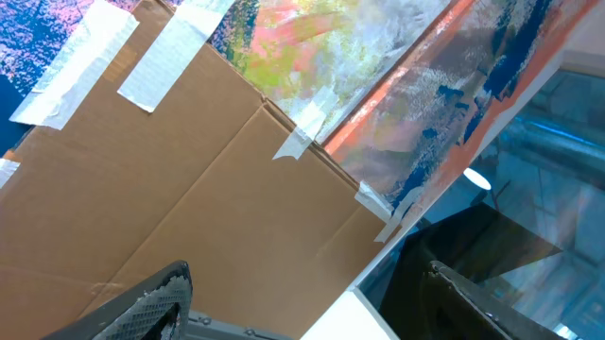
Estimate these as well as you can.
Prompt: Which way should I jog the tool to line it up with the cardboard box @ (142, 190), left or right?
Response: left

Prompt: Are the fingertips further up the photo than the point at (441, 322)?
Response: yes

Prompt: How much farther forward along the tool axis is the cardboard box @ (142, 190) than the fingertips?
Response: 13.0in

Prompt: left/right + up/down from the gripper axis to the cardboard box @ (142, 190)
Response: left by 9.7in, then down by 6.2in

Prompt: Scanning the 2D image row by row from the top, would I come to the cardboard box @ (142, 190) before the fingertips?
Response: yes

